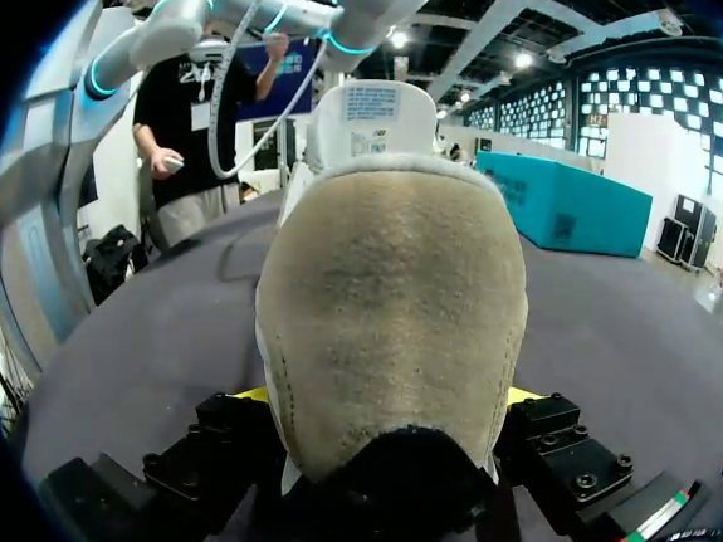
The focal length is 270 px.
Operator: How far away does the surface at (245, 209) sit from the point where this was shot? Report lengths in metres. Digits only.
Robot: 0.626
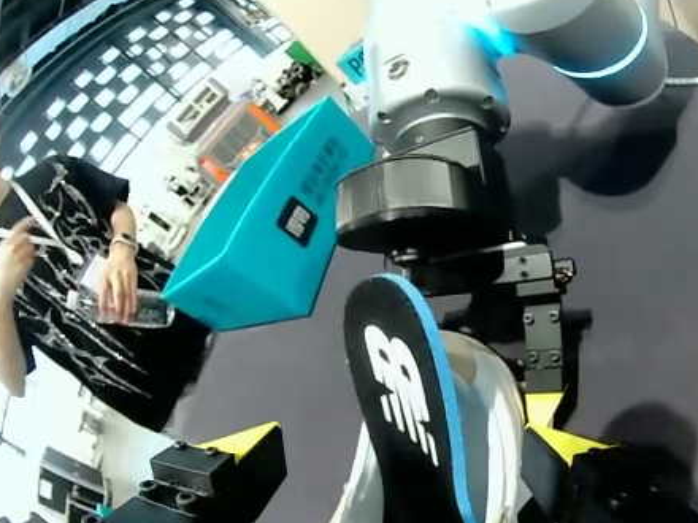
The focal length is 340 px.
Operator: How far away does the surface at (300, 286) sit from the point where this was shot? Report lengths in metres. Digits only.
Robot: 0.428
